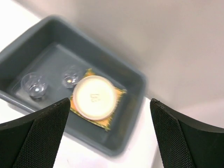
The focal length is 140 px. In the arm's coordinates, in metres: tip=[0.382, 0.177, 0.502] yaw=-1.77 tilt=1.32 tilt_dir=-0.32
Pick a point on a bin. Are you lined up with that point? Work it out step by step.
Bin: pixel (120, 142)
Spot straight below the gripper: (70, 129)
Error right in the picture ≈ 0.181 m
Error up in the picture ≈ -0.037 m
Picture right, in the arm's axes = (cos(yaw), sin(yaw)) = (cos(-1.77), sin(-1.77)) = (-0.198, -0.980)
Picture up, in the arm's axes = (-sin(yaw), cos(yaw)) = (0.980, -0.198)
Move = error right * picture right + error up * picture up = 0.181 * (-0.198, -0.980) + (-0.037) * (0.980, -0.198) = (-0.072, -0.170) m
Target = tip + move = (0.382, 0.177) + (-0.072, -0.170) = (0.310, 0.007) m
Distance to move = sqrt((-0.072)^2 + (-0.170)^2) = 0.185 m
Lined up (within 0.02 m)? 0.185 >= 0.02, so no
